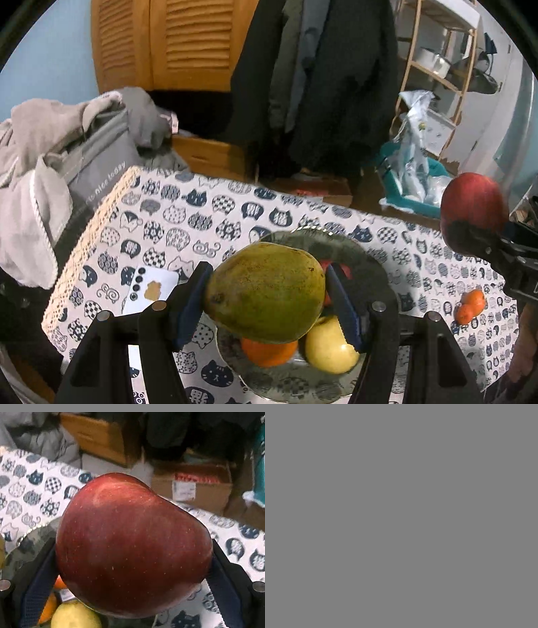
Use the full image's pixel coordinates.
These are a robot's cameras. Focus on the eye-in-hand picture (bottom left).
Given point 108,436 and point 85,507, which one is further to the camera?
point 108,436

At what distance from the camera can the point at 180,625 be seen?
262 mm

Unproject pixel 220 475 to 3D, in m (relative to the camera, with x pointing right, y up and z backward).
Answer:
(0.293, 0.139, -0.678)

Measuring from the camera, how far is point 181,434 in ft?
1.655

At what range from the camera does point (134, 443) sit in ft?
2.742

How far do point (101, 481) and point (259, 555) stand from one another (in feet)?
0.991

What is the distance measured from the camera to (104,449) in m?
0.863

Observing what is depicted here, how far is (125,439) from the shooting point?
0.775 m

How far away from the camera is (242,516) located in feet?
1.622

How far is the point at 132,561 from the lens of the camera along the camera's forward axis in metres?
0.088

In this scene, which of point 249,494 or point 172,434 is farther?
point 172,434

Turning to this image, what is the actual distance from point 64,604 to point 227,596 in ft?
0.750

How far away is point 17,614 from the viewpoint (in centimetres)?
6.8

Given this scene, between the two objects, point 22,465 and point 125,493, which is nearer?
point 125,493

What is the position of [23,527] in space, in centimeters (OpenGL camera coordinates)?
(-21.0, -2.0, -38.9)

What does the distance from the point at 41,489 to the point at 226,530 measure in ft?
1.162

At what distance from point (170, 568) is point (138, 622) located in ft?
0.746
